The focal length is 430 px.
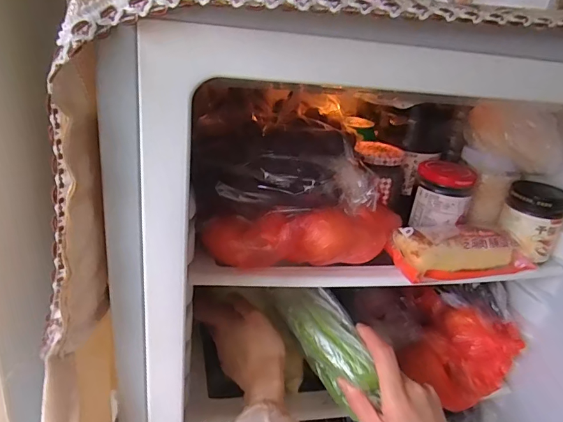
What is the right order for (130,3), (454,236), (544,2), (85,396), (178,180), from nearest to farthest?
(130,3) → (178,180) → (85,396) → (544,2) → (454,236)

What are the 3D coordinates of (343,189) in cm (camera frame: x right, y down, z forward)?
(5.9, -2.0, 41.0)

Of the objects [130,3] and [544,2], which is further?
[544,2]

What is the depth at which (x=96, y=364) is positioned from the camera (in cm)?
27.5

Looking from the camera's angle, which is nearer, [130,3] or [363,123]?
[130,3]

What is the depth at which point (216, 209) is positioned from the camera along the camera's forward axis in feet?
1.317

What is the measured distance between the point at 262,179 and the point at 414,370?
345 millimetres

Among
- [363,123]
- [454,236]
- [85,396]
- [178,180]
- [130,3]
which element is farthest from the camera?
[363,123]

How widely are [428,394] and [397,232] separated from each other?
0.156 meters

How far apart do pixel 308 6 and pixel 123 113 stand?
0.105 meters

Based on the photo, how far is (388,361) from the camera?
39.8cm

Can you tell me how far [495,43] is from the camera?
22.9cm

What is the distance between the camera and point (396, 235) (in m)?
0.449

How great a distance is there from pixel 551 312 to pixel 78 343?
0.524 meters

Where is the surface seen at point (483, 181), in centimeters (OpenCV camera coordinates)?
(24.4, -3.5, 52.3)

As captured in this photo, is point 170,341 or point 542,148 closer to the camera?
point 170,341

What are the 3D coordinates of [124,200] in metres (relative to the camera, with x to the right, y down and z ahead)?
(-0.088, -0.006, 0.237)

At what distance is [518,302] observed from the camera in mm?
558

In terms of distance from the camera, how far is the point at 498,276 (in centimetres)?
47.2

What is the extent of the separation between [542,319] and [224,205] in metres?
0.420

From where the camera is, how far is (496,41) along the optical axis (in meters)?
0.228

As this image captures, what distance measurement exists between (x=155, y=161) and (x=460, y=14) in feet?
0.574

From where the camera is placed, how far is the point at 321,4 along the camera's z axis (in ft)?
0.646
